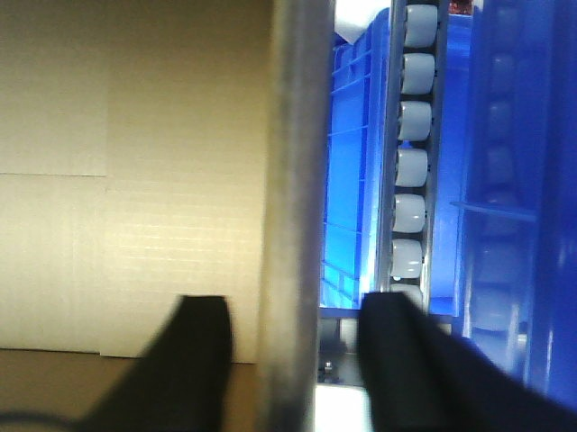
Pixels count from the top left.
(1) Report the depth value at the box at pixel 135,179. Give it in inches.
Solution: Close to 12 inches.
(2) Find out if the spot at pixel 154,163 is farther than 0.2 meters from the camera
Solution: yes
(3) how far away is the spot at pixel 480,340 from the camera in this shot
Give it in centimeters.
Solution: Estimated at 27 centimeters.
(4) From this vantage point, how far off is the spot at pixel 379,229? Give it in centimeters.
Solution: Estimated at 35 centimeters.
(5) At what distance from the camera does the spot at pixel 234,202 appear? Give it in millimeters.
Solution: It's roughly 303 millimeters from the lens.
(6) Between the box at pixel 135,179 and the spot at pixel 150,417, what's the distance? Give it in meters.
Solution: That's roughly 0.26 meters.
